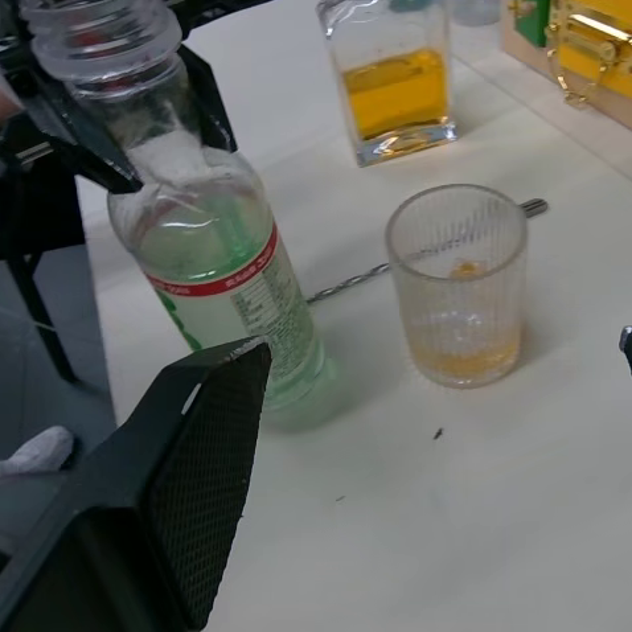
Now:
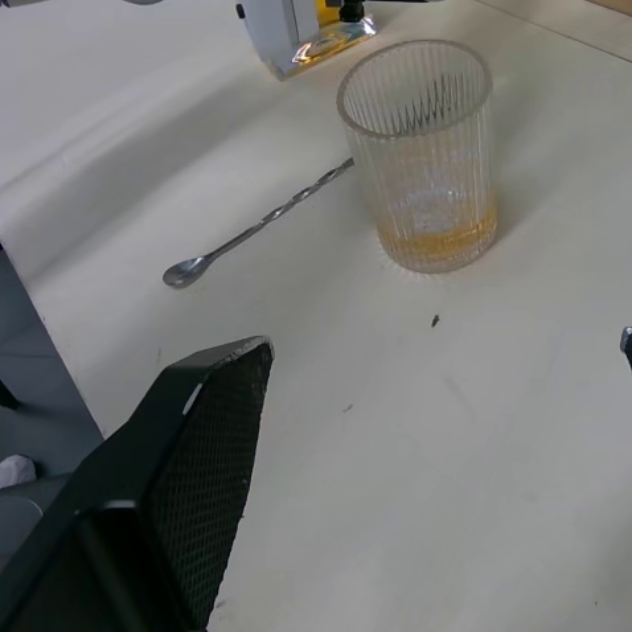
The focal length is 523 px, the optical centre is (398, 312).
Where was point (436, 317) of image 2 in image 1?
[440, 431]
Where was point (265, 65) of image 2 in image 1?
[350, 149]
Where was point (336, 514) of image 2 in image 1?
[301, 600]
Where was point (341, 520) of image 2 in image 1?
[305, 607]
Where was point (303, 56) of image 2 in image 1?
[386, 148]
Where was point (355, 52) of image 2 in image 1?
[433, 153]
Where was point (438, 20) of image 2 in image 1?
[515, 137]
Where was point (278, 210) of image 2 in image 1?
[326, 291]
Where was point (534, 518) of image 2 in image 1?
out of view
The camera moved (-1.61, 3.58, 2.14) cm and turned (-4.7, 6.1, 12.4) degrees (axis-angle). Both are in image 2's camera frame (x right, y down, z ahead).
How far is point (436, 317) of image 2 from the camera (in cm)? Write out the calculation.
Same point in image 1: (440, 431)
Lens distortion: small
Corrected for the turn = (440, 431) rotated by (4.7, -6.1, -12.4) degrees = (404, 381)
Disparity in y = 381 - 317 = 64 px
Pixels from centre = 381 - 312 = 69 px
Depth = (focal length × move down - pixels from centre × move ahead) / disparity = (523 × 3.58 - 69 × 2.14) / 64 = (1872.34 - 147.66) / 64 = 1724.68 / 64 = 26.9 cm
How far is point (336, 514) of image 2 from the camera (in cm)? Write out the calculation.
Same point in image 1: (301, 600)
Lens distortion: small
Corrected for the turn = (301, 600) rotated by (4.7, -6.1, -12.4) degrees = (307, 571)
Disparity in y = 571 - 514 = 57 px
Pixels from centre = 571 - 312 = 259 px
Depth = (focal length × move down - pixels from centre × move ahead) / disparity = (523 × 3.58 - 259 × 2.14) / 57 = (1872.34 - 554.26) / 57 = 1318.08 / 57 = 23.1 cm
